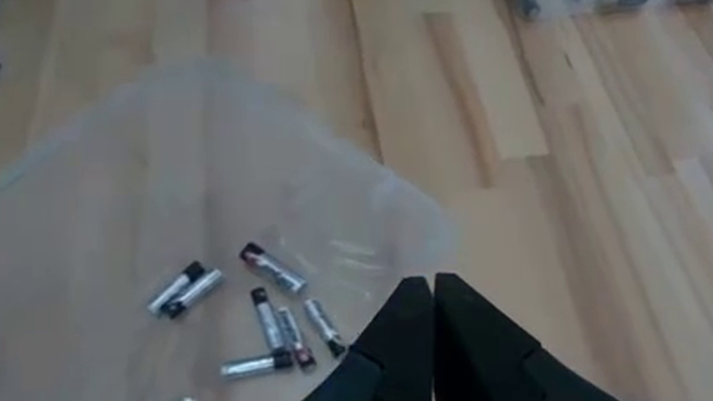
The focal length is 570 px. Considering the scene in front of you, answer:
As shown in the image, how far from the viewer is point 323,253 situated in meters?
0.404

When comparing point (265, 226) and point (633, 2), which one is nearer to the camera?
point (265, 226)

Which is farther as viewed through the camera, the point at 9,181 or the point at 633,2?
the point at 633,2

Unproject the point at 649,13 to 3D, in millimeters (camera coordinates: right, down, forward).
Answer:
(284, -182, 547)

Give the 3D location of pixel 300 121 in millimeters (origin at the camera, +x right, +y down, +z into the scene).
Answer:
(-46, -64, 466)

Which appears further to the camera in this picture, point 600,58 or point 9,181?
point 600,58

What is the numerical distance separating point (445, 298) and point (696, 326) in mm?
365

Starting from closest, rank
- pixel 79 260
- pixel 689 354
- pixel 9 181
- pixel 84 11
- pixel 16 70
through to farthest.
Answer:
pixel 689 354 → pixel 79 260 → pixel 9 181 → pixel 16 70 → pixel 84 11

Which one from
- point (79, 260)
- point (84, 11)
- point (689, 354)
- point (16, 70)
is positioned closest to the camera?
point (689, 354)

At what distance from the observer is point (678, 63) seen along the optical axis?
51.0 centimetres

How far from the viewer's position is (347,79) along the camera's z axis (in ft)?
1.615

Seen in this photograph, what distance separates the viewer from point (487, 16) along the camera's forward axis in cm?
53.9

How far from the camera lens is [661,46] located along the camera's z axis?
1.713ft

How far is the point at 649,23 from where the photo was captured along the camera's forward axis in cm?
53.8

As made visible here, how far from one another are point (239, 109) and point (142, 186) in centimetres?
10.0

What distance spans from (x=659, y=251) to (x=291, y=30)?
35.8 cm

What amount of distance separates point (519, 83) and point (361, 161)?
162 mm

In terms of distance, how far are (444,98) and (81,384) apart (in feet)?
1.124

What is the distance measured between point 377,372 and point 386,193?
36.5 centimetres

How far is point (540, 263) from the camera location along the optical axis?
402mm

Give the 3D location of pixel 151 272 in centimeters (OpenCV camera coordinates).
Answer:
(-14.2, 5.0, 39.4)

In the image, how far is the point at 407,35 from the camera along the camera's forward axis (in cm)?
52.2

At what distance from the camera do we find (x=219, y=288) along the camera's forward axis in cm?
38.9
